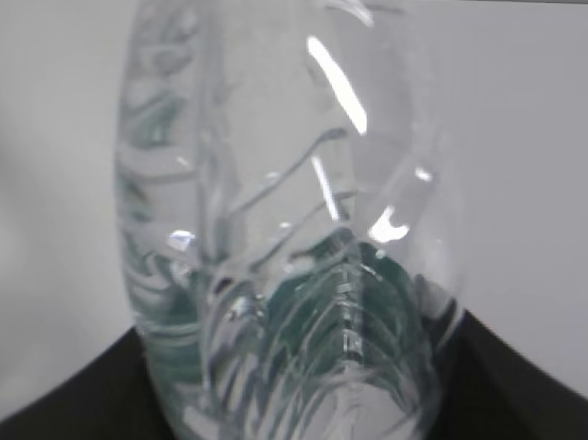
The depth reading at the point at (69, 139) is 26.3cm.
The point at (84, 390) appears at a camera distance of 7.9cm.
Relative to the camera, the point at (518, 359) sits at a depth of 8.6cm.
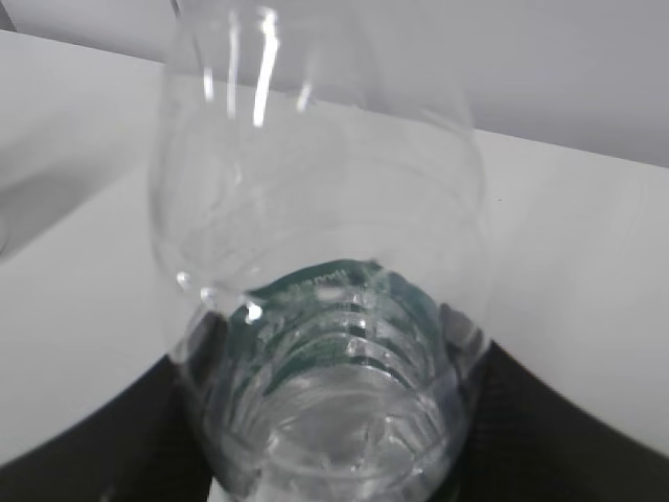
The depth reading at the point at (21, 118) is 41.3cm.
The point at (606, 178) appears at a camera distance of 26.0cm.
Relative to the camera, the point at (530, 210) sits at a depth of 25.2cm.
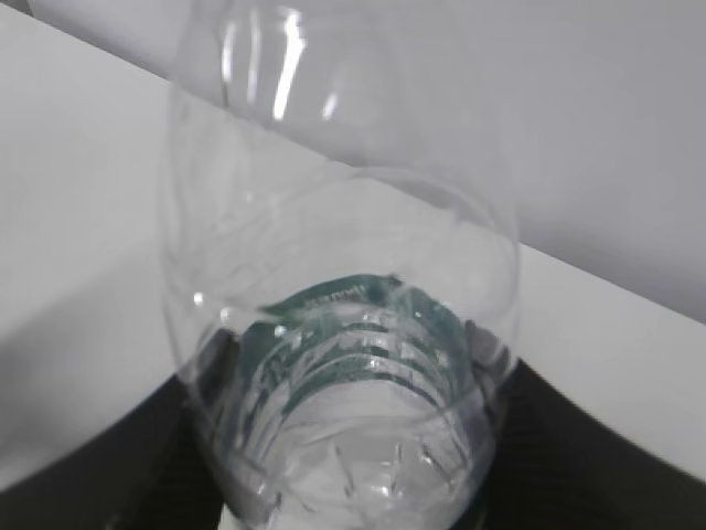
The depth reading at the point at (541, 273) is 32.6cm.
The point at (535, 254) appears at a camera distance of 33.8cm.
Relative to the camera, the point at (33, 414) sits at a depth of 26.8cm.
